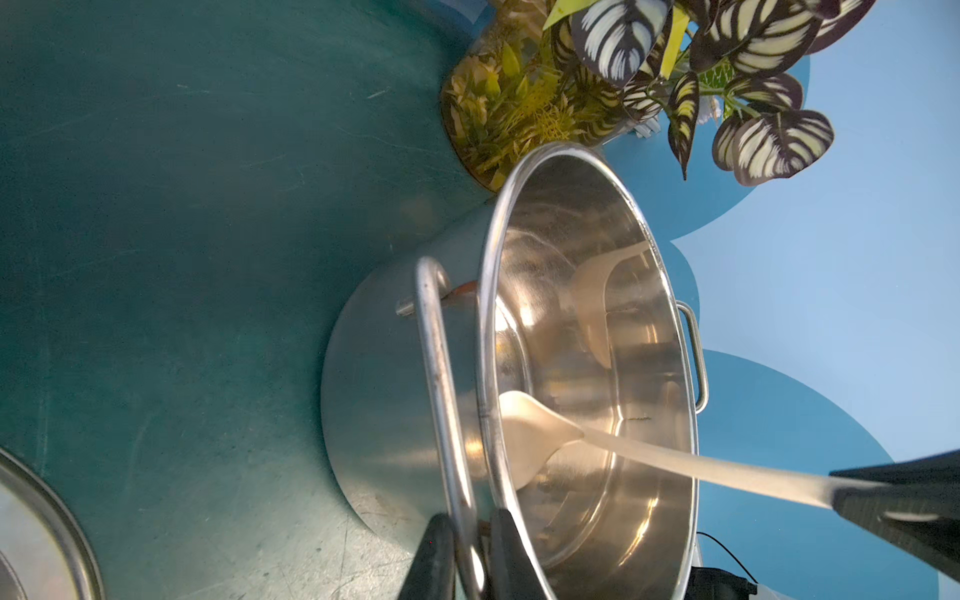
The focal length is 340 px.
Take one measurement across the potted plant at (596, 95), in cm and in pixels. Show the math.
Real size: about 29.3 cm
Endpoints: (441, 95), (803, 95)
Size in the image = 803 - 441 = 362 px
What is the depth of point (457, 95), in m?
0.341
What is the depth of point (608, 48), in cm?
20.2
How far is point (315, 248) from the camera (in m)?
0.242
